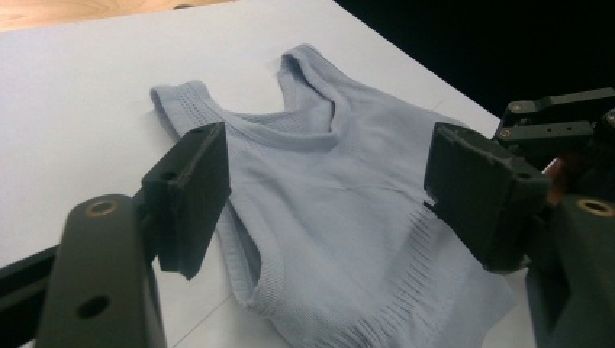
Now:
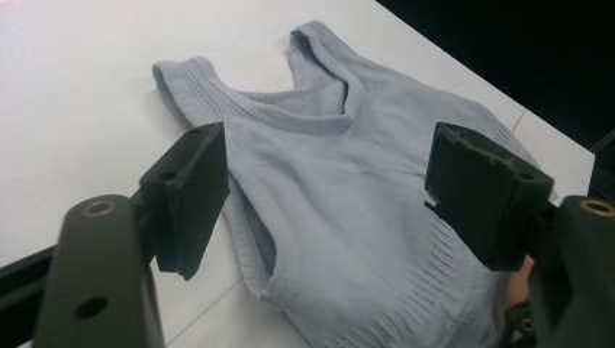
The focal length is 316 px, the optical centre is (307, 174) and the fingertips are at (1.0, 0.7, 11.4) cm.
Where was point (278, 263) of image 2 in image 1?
[263, 273]
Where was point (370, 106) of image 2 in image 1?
[356, 125]
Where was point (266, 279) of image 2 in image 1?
[252, 289]
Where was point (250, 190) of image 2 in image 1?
[239, 206]
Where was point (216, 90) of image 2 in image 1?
[210, 111]
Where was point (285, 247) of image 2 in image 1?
[270, 258]
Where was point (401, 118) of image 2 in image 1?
[384, 136]
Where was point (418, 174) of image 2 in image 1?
[398, 191]
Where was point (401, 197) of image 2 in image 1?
[382, 212]
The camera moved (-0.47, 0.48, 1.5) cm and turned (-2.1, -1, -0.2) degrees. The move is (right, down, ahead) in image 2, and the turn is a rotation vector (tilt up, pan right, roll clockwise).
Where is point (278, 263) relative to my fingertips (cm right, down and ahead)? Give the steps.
In image 1: (263, 273)
Lens distortion: small
Without the rotation = (263, 273) rotated by (2.1, 1, 0.2) degrees = (269, 260)
Disparity in x = 269 - 278 = -9 px, too small to triangulate
Depth: about 18.2 cm
Right of the camera = (x - centre x) * depth / focal length = (278 - 307) * 18.2 / 316 = -1.7 cm
Down from the camera = (y - centre y) * depth / focal length = (263 - 174) * 18.2 / 316 = 5.1 cm
Offset = (right, down, depth) - fingertips = (-1.7, 5.1, 18.2) - (1.0, 0.7, 11.4) = (-2.7, 4.4, 6.8) cm
Between the fingers? no
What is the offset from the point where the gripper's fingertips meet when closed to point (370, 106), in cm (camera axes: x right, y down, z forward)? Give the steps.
In image 1: (356, 125)
Lens distortion: small
Without the rotation = (356, 125) rotated by (2.1, 1, 0.2) degrees = (362, 113)
Disparity in x = 362 - 370 = -8 px, too small to triangulate
Depth: about 32.2 cm
Right of the camera = (x - centre x) * depth / focal length = (370 - 307) * 32.2 / 316 = 6.4 cm
Down from the camera = (y - centre y) * depth / focal length = (106 - 174) * 32.2 / 316 = -6.9 cm
Offset = (right, down, depth) - fingertips = (6.4, -6.9, 32.2) - (1.0, 0.7, 11.4) = (5.4, -7.6, 20.8) cm
Between the fingers? no
